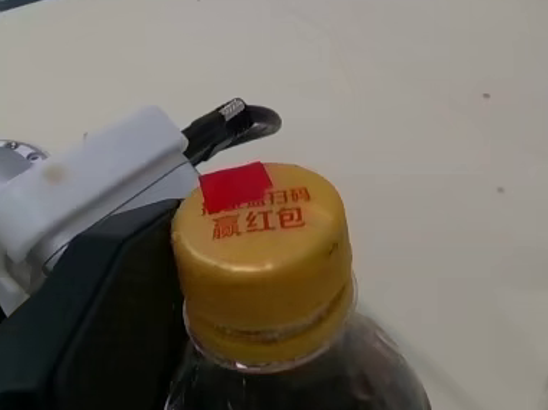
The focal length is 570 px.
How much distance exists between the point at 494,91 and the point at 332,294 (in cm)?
38.2

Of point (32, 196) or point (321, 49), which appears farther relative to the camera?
point (321, 49)

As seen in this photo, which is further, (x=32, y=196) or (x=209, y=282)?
(x=32, y=196)

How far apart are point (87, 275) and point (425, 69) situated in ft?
1.40

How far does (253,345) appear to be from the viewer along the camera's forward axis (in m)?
0.09

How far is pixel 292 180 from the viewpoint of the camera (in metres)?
0.09

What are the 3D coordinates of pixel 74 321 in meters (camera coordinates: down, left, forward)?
(0.013, 0.022, 0.064)

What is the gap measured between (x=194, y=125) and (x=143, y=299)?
99mm

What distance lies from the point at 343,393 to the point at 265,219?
0.03 meters

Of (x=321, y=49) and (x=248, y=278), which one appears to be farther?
(x=321, y=49)

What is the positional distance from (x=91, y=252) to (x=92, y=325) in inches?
0.46

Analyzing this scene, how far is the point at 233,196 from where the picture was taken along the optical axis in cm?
8.9

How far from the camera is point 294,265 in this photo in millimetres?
82

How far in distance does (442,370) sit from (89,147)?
19.7 cm

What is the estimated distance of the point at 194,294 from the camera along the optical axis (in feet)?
0.28

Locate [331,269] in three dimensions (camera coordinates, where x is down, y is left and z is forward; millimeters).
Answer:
(10, -9, 87)

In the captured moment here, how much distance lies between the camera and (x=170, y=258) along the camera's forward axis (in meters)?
0.08

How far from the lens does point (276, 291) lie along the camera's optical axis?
83 millimetres

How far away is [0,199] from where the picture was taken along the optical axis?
122mm

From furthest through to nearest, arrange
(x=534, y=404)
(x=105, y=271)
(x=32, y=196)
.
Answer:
(x=534, y=404) > (x=32, y=196) > (x=105, y=271)

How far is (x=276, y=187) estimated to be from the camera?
0.09 metres

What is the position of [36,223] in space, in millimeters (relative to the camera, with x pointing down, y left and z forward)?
(4, 48, 120)

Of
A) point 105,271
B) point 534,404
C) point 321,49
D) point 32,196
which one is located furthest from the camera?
point 321,49
